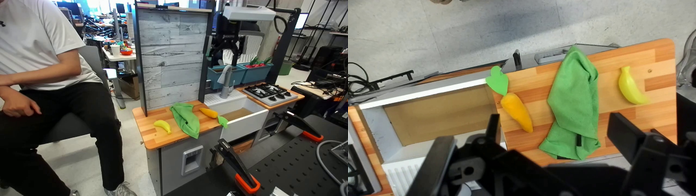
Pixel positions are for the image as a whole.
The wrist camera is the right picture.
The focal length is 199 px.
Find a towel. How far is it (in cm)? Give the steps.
Pixel: (576, 103)
Edge pixels: (567, 159), (586, 56)
Span in the image = √((586 - 567)² + (159 - 56)²) = 105 px
Actual span ≈ 24.7 cm
Distance from the camera = focal length · actual span / span in the image = 199 · 24.7 / 105 = 46.8 cm
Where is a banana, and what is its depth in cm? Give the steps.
Pixel: (630, 89)
Edge pixels: (620, 71), (639, 104)
Span in the image = √((639 - 620)² + (104 - 71)²) = 38 px
Actual span ≈ 8.3 cm
Distance from the camera = focal length · actual span / span in the image = 199 · 8.3 / 38 = 43.5 cm
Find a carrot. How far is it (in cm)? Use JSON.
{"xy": [518, 111], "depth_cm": 44.2}
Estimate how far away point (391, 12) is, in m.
1.01
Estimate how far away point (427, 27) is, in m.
1.03
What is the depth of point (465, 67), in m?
1.08
